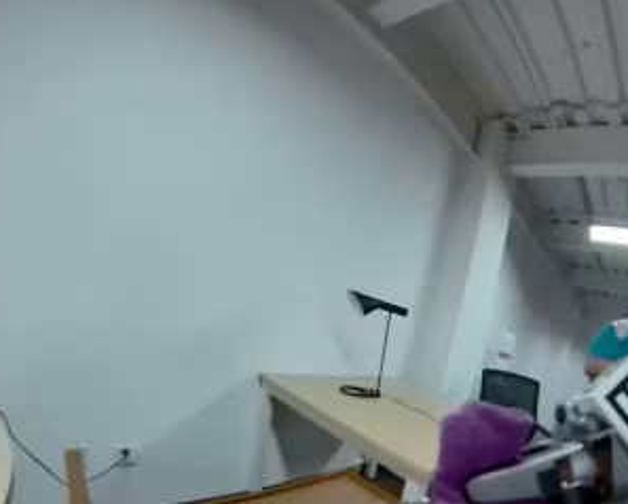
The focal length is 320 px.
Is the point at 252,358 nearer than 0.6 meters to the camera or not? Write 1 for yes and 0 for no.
0
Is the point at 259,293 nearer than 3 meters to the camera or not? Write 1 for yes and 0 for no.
1
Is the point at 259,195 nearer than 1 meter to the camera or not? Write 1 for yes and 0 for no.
0
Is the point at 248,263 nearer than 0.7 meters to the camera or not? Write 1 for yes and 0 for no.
0
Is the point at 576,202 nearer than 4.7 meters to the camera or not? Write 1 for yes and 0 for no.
1
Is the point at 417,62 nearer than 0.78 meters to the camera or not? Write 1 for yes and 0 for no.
0
